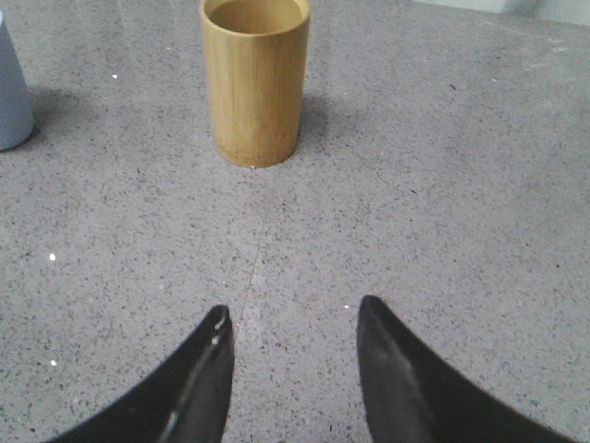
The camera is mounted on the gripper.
(1) If the gripper stays put, must the blue cup move to the right to align with it?
Solution: yes
(2) Out of reach or not: with a 8 inches straight-line reach from the fingertips, is the bamboo holder at [254, 39] out of reach?
Solution: yes
(3) Is the gripper's fingertip position past the blue cup after moving 6 inches forward?
Solution: no
(4) Quick one: down or up in the image to get the gripper clear of the blue cup?
Solution: down
